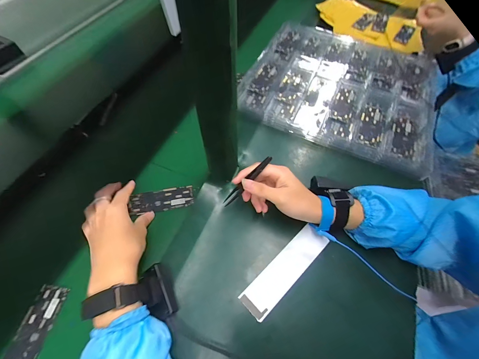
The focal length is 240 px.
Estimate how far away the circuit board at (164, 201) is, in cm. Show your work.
Opposite edges: (128, 206), (193, 194)
Real size ≈ 12.5 cm
Size in pixels = sqrt((193 - 128)^2 + (206 - 194)^2) = 66 px
Depth = focal length * real size / size in pixels = 240 * 12.5 / 66 = 45.5 cm
